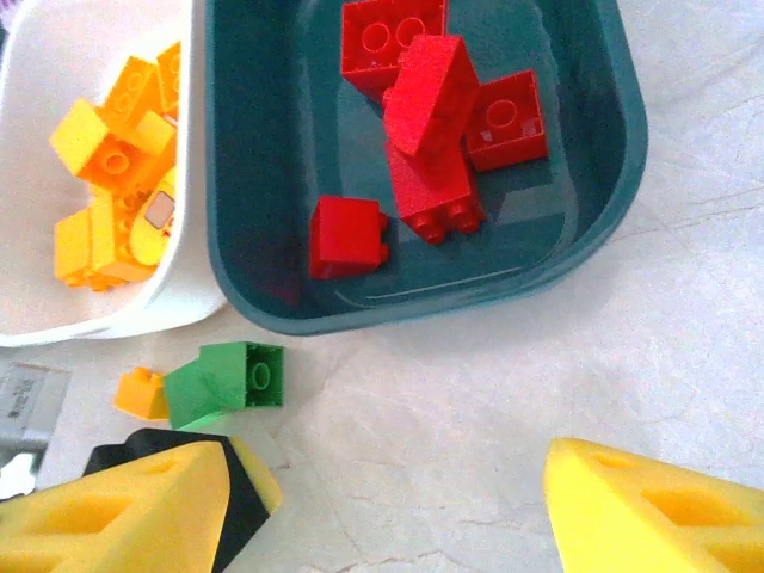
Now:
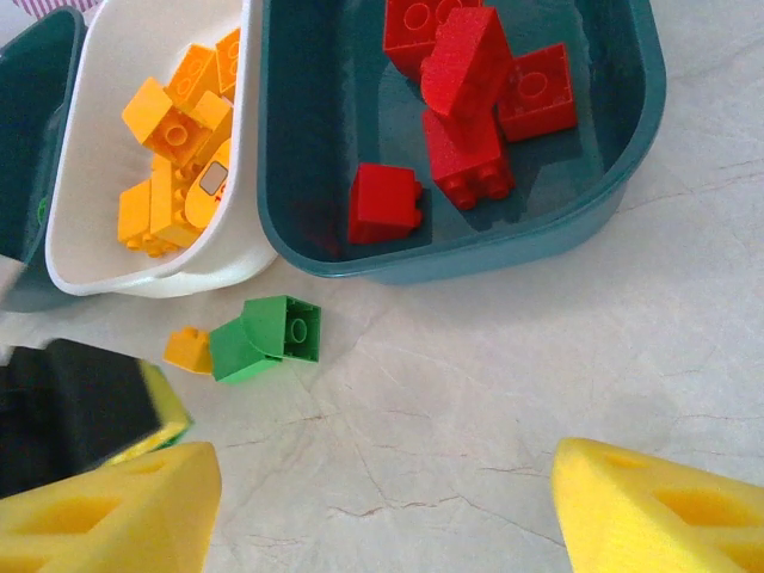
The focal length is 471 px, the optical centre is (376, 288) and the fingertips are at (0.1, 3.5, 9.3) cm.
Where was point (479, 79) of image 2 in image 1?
[446, 112]
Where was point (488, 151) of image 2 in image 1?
[457, 187]
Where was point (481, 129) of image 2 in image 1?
[449, 163]
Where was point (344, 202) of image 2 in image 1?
[304, 233]
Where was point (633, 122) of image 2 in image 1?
[614, 168]
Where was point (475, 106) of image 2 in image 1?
[443, 141]
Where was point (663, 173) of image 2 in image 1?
[637, 207]
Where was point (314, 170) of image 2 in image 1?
[270, 203]
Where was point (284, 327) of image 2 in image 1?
[245, 375]
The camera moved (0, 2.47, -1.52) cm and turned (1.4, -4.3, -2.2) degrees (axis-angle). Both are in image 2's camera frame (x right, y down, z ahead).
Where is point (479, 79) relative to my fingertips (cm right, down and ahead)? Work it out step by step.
In image 1: (446, 112)
Lens distortion: small
Corrected for the turn = (446, 112) rotated by (-1.4, 4.3, 2.2) degrees = (488, 126)
Disparity in y = 126 − 79 = 47 px
Pixels from centre = 126 − 288 = -162 px
Depth = (focal length × move down − pixels from centre × move ahead) / disparity = (471 × 2.47 − (-162) × (-1.52)) / 47 = (1163.37 − 246.24) / 47 = 917.13 / 47 = 19.5 cm
Right of the camera = (x − centre x) × depth / focal length = (479 − 376) × 19.5 / 471 = 4.3 cm
Down from the camera = (y − centre y) × depth / focal length = (79 − 288) × 19.5 / 471 = -8.7 cm
Offset = (right, down, depth) − fingertips = (4.3, -8.7, 19.5) − (0.1, 3.5, 9.3) = (4.2, -12.2, 10.2) cm
If I closed now, would that point be between the fingertips? no
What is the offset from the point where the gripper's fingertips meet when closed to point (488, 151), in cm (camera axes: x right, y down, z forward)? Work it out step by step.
In image 1: (457, 187)
Lens distortion: small
Corrected for the turn = (457, 187) rotated by (-1.4, 4.3, 2.2) degrees = (497, 201)
Disparity in y = 201 − 151 = 50 px
Pixels from centre = 201 − 288 = -87 px
Depth = (focal length × move down − pixels from centre × move ahead) / disparity = (471 × 2.47 − (-87) × (-1.52)) / 50 = (1163.37 − 132.24) / 50 = 1031.13 / 50 = 20.6 cm
Right of the camera = (x − centre x) × depth / focal length = (488 − 376) × 20.6 / 471 = 4.9 cm
Down from the camera = (y − centre y) × depth / focal length = (151 − 288) × 20.6 / 471 = -6.0 cm
Offset = (right, down, depth) − fingertips = (4.9, -6.0, 20.6) − (0.1, 3.5, 9.3) = (4.8, -9.5, 11.3) cm
If I closed now, would that point be between the fingertips? no
